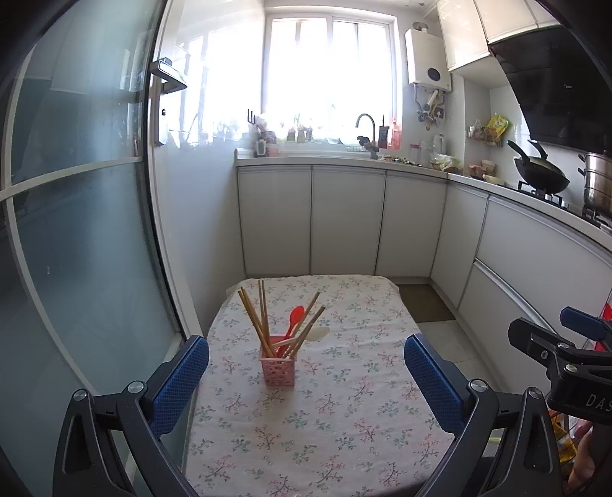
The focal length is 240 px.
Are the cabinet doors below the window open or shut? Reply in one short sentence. The cabinet doors below the window are shut.
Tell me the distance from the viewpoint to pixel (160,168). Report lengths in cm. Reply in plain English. By my estimate, pixel (160,168) is 33.9 cm from the camera.
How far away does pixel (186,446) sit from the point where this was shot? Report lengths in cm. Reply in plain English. The camera is separated from pixel (186,446) by 32.2 cm.
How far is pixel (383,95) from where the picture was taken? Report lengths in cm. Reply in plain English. Pixel (383,95) appears at a camera distance of 147.6 cm.
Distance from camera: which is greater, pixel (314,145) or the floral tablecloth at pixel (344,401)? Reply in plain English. When pixel (314,145) and the floral tablecloth at pixel (344,401) are compared by camera distance, the farther is pixel (314,145).
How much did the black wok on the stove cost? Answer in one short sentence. I can't tell from the photo how much the wok cost.
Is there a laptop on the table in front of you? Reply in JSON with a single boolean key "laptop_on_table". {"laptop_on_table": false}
